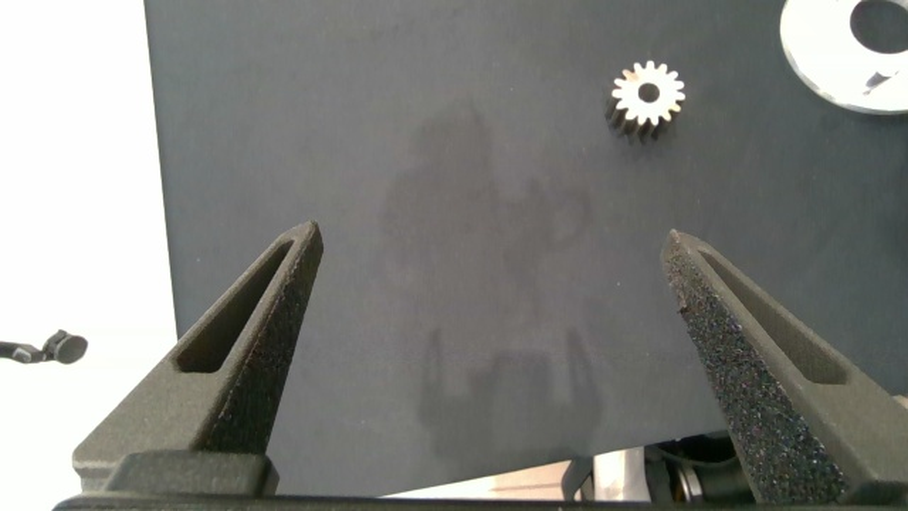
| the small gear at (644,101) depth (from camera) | 0.348 m |
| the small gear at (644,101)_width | 0.049 m |
